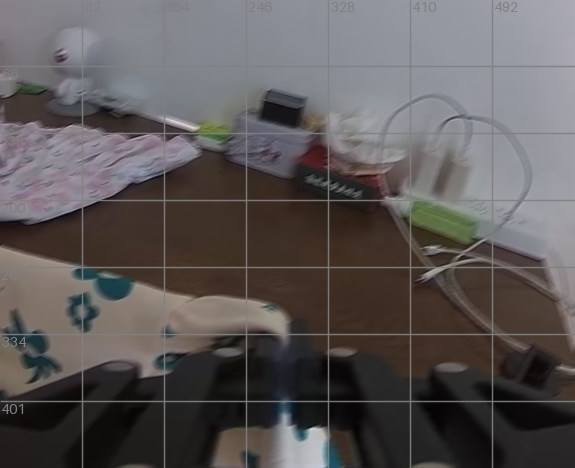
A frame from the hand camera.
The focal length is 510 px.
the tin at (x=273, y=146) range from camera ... 0.670 m
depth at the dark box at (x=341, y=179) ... 0.635 m
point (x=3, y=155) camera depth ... 0.451 m
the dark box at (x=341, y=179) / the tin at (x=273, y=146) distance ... 0.105 m
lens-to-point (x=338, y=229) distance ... 0.580 m
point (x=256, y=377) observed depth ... 0.103 m
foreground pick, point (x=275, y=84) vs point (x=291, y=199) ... point (x=291, y=199)
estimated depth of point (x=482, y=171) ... 0.672 m
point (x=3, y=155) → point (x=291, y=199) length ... 0.337 m
